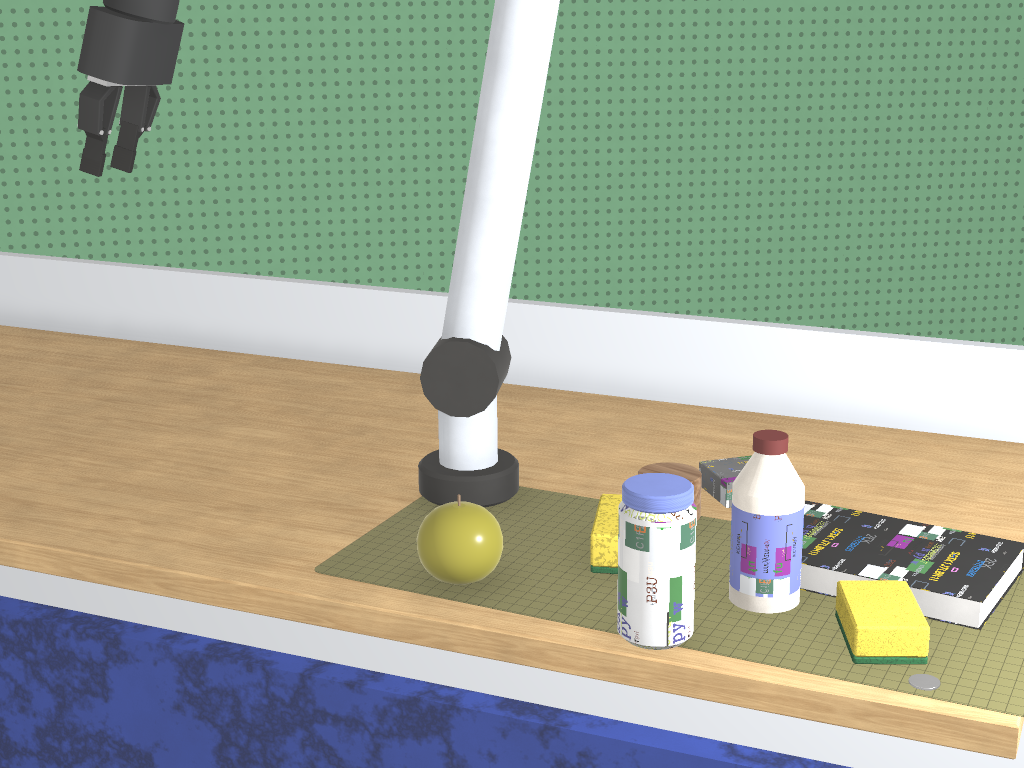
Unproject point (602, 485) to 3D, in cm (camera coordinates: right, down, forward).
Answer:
(9.7, 10.8, 161.8)

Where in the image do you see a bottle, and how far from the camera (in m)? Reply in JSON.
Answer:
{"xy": [767, 529], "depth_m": 1.291}

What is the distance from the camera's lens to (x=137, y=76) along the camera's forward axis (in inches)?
58.88

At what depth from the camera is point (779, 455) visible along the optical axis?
129.2cm

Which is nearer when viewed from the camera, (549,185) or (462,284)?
(462,284)

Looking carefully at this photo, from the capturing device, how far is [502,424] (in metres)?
1.82

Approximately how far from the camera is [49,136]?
3566mm

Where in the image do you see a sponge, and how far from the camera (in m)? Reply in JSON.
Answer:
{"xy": [882, 622], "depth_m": 1.219}

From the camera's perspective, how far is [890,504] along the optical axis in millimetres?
1557

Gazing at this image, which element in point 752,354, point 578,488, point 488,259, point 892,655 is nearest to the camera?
point 892,655

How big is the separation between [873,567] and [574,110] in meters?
2.55

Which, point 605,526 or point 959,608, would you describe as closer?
point 959,608

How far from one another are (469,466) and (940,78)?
106.82 inches

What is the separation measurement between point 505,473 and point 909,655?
19.30 inches

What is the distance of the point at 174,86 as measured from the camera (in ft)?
11.74

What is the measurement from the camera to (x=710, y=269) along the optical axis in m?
3.92

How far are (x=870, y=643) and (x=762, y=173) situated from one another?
2.78m

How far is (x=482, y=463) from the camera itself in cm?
156.5

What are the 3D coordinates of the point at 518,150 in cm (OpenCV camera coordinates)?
(0.6, -22.6, 146.6)
